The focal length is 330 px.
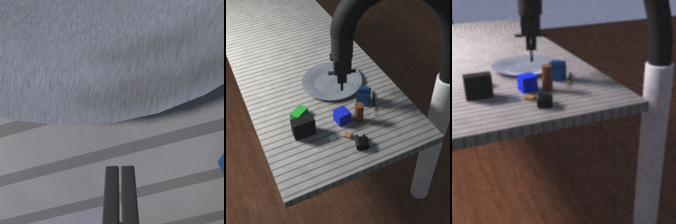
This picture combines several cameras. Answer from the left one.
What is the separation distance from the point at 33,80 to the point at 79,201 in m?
0.071

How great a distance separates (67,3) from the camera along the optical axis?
0.429 ft

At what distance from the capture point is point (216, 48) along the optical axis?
0.415 ft

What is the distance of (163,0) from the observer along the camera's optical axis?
126 mm

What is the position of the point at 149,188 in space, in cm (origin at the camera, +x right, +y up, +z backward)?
(1.9, -3.9, -16.7)

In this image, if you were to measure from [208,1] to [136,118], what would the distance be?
5.9 cm

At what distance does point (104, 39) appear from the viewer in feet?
0.428

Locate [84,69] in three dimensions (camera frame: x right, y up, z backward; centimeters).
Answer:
(-1.1, 1.7, -13.3)

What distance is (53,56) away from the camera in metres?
0.133

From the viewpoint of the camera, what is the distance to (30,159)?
0.163 meters

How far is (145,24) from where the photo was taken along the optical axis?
0.420ft

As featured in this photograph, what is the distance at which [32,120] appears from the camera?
5.47 inches

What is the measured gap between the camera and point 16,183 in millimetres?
169

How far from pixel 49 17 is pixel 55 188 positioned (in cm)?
8.6

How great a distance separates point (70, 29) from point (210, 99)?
69 mm

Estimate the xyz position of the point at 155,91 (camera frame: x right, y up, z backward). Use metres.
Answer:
(0.018, 0.008, -0.133)
